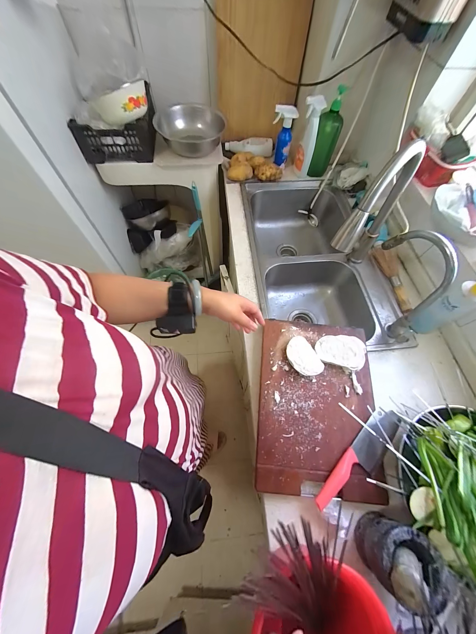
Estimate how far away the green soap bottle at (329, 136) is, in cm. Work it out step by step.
Edge pixels: (340, 84), (319, 177)
Actual span ≈ 39.1 cm
Apparent span = √((340 - 319)² + (177 - 84)²) = 95 px
Focal length ≈ 220 px
Distance = focal length · actual span / apparent span = 220 · 39.1 / 95 = 90.5 cm
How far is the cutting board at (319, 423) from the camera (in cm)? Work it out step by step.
Edge pixels: (299, 321), (299, 495)
Actual span ≈ 42.3 cm
Apparent span = 495 - 321 = 174 px
Distance = focal length · actual span / apparent span = 220 · 42.3 / 174 = 53.5 cm
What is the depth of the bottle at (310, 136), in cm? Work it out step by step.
Edge pixels: (318, 95), (301, 177)
Actual span ≈ 33.7 cm
Apparent span = √((318 - 301)² + (177 - 95)²) = 84 px
Distance = focal length · actual span / apparent span = 220 · 33.7 / 84 = 88.3 cm
